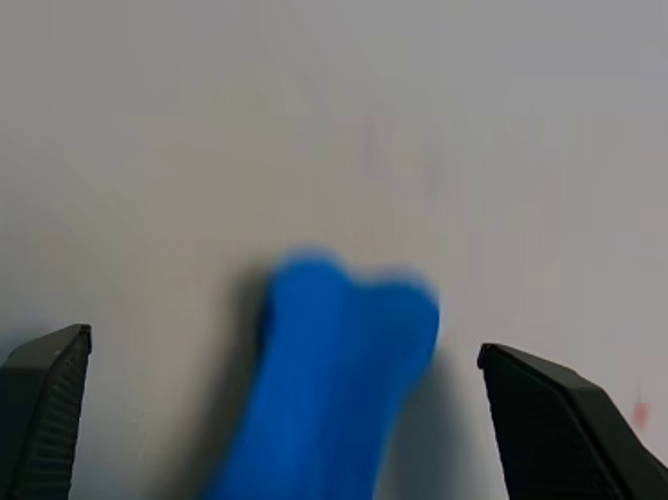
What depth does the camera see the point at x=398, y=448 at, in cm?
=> 16.7 cm.
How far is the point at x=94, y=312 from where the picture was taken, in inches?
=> 6.5 in.
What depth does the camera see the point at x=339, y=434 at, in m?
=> 0.148 m.
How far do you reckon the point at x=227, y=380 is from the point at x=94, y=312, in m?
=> 0.036 m.
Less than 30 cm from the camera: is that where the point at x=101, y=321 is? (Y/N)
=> Y.
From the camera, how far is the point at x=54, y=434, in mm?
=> 94 mm.
